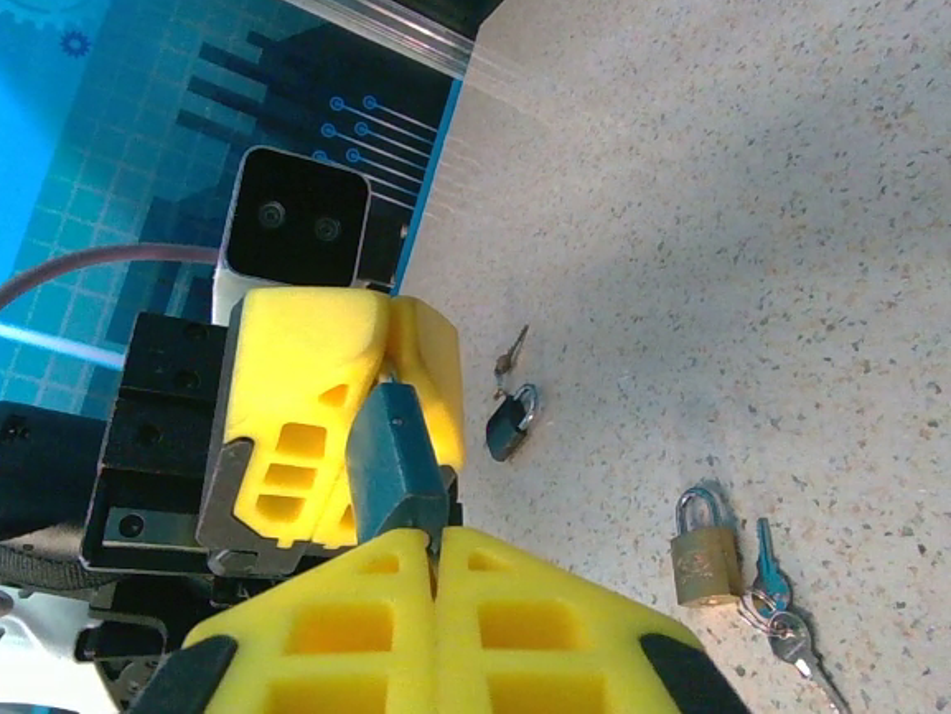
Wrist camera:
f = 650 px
The depth at the key near (791, 638) is 8 inches.
The span of the brass padlock from edge to edge is 1 inch.
